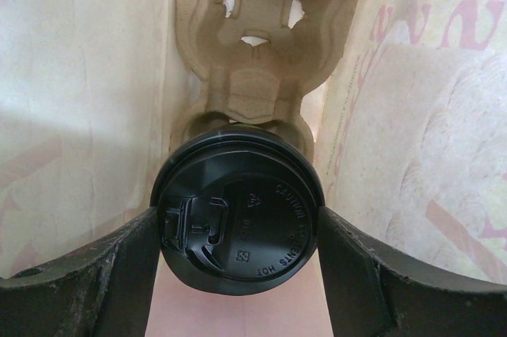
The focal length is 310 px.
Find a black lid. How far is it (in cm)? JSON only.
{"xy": [236, 198], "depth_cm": 13.9}
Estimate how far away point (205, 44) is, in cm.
21.3
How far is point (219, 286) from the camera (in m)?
0.152
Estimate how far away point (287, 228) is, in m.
0.144
